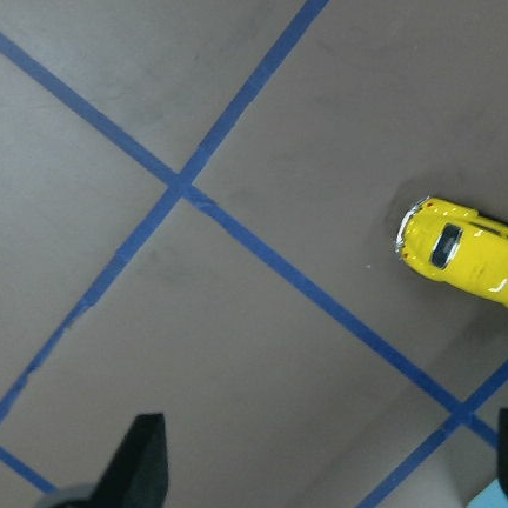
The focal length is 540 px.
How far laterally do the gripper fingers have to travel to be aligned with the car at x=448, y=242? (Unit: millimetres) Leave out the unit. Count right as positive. 78
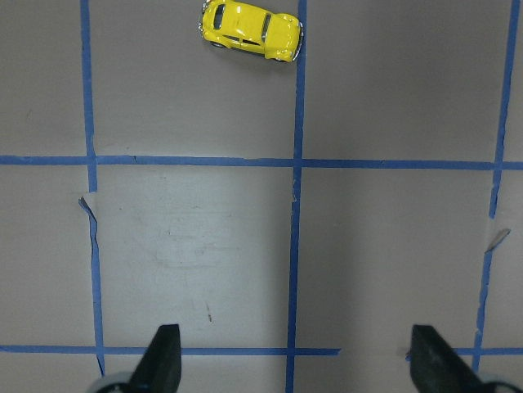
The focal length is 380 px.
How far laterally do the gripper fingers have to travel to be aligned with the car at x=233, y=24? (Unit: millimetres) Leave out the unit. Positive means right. -45
